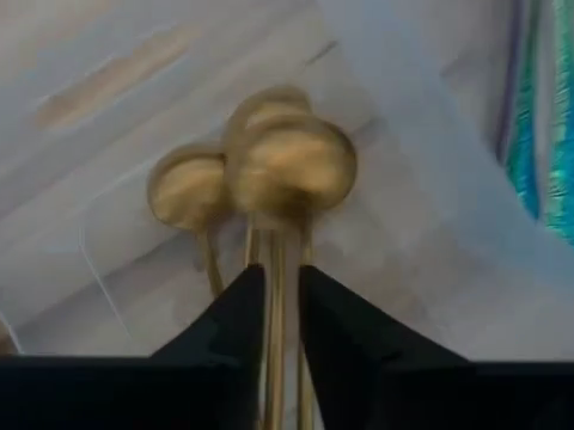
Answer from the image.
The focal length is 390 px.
Distance the end effector must still advance to draw even with the gold spoon located at (291,170)?
A. 3.8 cm B. 6.8 cm
A. 3.8 cm

In end-effector terms, how much left/right and up/down until the tool tip points at the gold spoon located at (291,170)?
A. right: 0.4 cm, then down: 2.5 cm B. right: 0.4 cm, then up: 2.5 cm
B. right: 0.4 cm, then up: 2.5 cm

